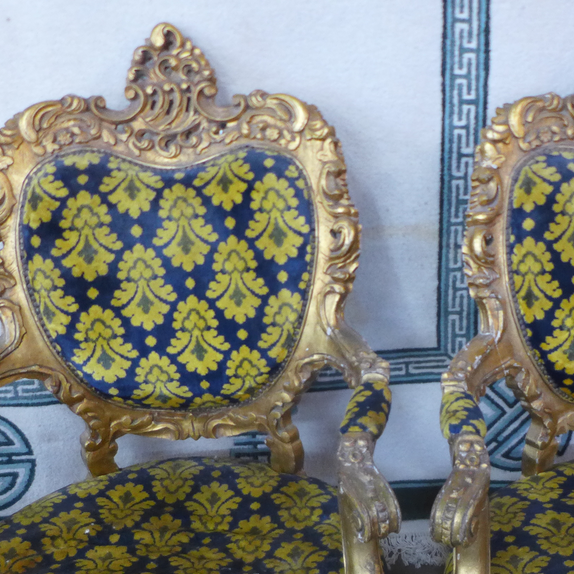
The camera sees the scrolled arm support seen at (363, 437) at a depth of 142.4 cm.
